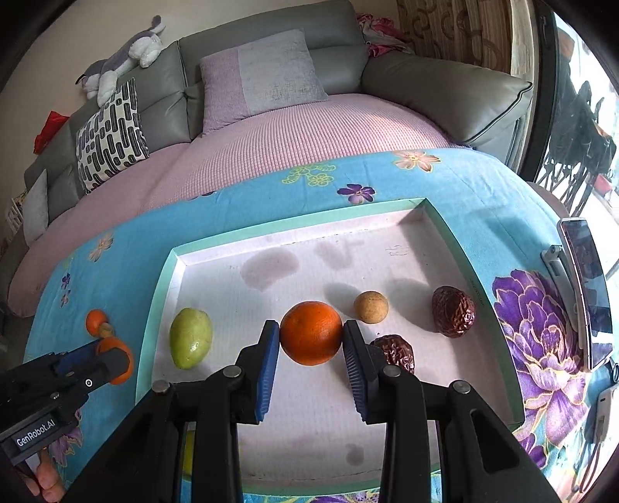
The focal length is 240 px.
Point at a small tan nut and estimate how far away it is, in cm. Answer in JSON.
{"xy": [370, 304], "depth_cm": 17.2}
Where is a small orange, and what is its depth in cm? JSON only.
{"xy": [310, 329], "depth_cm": 11.7}
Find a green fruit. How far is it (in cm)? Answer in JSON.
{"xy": [190, 331], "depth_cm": 16.9}
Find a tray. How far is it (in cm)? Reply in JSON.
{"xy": [312, 444], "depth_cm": 13.4}
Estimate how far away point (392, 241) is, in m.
0.23
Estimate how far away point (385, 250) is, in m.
0.23
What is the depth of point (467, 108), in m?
0.34
